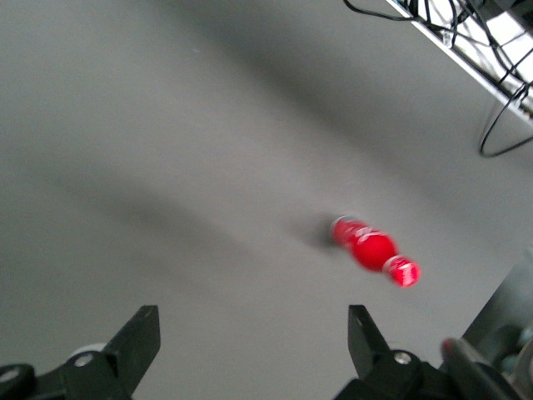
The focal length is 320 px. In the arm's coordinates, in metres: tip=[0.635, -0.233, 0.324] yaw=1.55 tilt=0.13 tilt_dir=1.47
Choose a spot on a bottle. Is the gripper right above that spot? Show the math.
Bottle: at (369, 245)
Where the gripper would land: (236, 206)
Error right in the picture ~ 0.155 m
Error up in the picture ~ -0.035 m
Picture right, in the arm's axes = (cos(yaw), sin(yaw)) = (cos(1.55), sin(1.55)) = (0.021, 1.000)
Picture up, in the arm's axes = (-sin(yaw), cos(yaw)) = (-1.000, 0.021)
Move = error right * picture right + error up * picture up = 0.155 * (0.021, 1.000) + (-0.035) * (-1.000, 0.021) = (0.038, 0.154) m
Goal = tip + move = (0.635, -0.233) + (0.038, 0.154) = (0.673, -0.079) m
Length of the move = sqrt(0.038**2 + 0.154**2) = 0.159 m
Lined up (within 0.02 m)? 0.159 >= 0.02, so no
